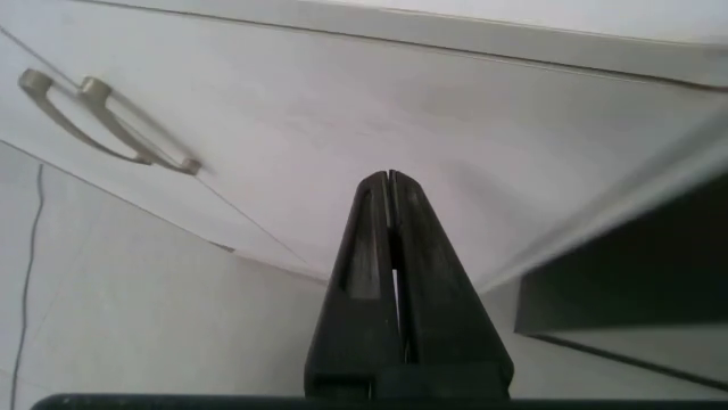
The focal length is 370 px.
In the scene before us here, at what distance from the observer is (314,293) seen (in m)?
0.950

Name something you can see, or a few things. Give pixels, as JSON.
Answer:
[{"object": "handles", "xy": [109, 115]}]
